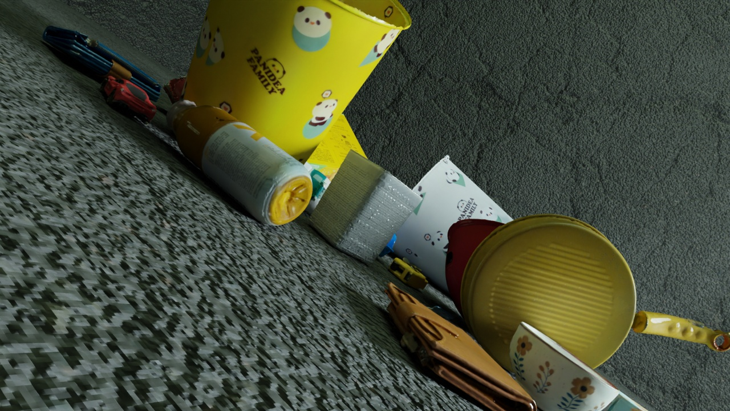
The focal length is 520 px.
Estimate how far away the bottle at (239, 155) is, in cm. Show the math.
Endpoints: (172, 105), (303, 211)
Real size ≈ 17.1 cm
Size in pixels = √((303 − 172)² + (211 − 105)²) = 169 px
Depth = focal length × real size / size in pixels = 520 × 17.1 / 169 = 52.6 cm
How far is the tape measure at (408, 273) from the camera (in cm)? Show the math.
Endpoints: (390, 263), (425, 286)
Real size ≈ 6.3 cm
Size in pixels = √((425 − 390)² + (286 − 263)²) = 42 px
Depth = focal length × real size / size in pixels = 520 × 6.3 / 42 = 78.0 cm
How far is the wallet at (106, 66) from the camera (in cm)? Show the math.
Endpoints: (46, 28), (159, 97)
Real size ≈ 18.0 cm
Size in pixels = √((159 − 46)² + (97 − 28)²) = 132 px
Depth = focal length × real size / size in pixels = 520 × 18.0 / 132 = 70.9 cm
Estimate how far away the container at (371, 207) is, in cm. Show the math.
Endpoints: (387, 171), (335, 247)
Real size ≈ 12.1 cm
Size in pixels = √((387 − 335)² + (247 − 171)²) = 92 px
Depth = focal length × real size / size in pixels = 520 × 12.1 / 92 = 68.4 cm
